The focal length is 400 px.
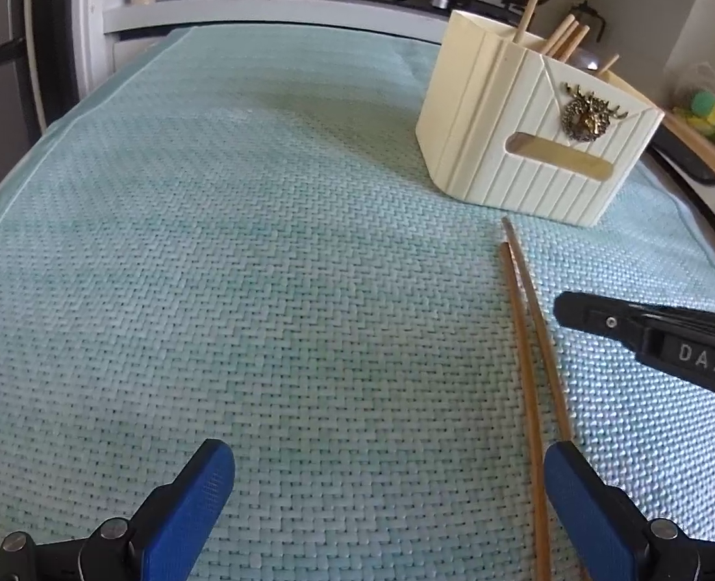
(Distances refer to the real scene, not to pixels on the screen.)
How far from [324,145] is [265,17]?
0.488 meters

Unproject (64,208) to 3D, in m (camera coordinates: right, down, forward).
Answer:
(-0.204, -0.063, 0.221)

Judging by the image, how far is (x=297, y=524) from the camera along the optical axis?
0.416 ft

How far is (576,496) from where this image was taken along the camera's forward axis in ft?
0.266

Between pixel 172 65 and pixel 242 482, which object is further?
pixel 172 65

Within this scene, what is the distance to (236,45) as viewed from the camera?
49.3 cm

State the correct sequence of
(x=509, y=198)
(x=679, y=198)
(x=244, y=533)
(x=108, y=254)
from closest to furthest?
(x=244, y=533) < (x=108, y=254) < (x=509, y=198) < (x=679, y=198)

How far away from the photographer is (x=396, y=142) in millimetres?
333

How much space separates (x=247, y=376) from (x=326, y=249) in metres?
0.090

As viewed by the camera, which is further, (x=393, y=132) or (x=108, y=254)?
(x=393, y=132)

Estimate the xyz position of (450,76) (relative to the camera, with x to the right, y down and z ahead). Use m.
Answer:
(0.065, -0.160, 0.261)

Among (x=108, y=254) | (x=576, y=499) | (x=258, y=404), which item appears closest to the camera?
(x=576, y=499)

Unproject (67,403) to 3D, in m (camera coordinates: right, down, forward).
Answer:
(-0.131, 0.046, 0.140)

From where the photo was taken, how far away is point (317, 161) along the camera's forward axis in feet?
0.958

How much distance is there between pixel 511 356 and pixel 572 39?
1.004ft

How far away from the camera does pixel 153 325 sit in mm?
176

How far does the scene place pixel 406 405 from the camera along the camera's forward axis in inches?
6.63

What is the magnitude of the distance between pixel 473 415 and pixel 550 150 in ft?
0.629

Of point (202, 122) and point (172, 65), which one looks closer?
point (202, 122)

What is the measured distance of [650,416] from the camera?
18.2cm

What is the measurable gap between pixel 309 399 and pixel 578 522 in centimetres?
11.6

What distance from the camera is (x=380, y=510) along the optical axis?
0.442ft

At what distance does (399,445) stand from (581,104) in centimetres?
23.5
